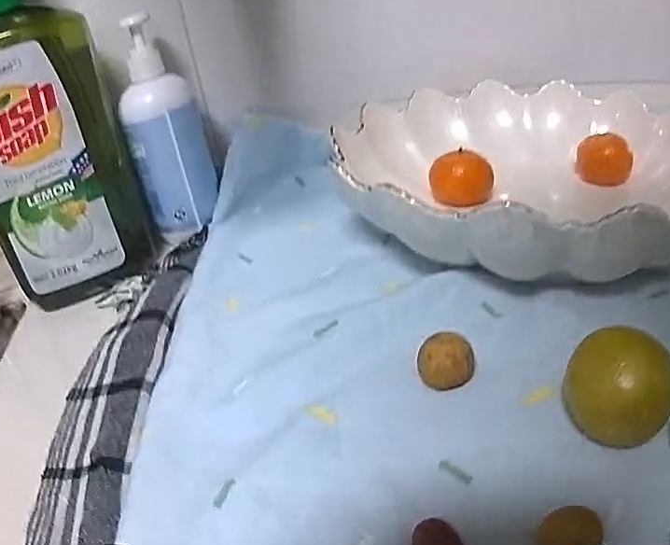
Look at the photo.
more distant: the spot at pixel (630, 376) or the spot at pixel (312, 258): the spot at pixel (312, 258)
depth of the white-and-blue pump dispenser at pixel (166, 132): 40.0 cm
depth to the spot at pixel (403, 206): 28.9 cm
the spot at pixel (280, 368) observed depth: 28.3 cm
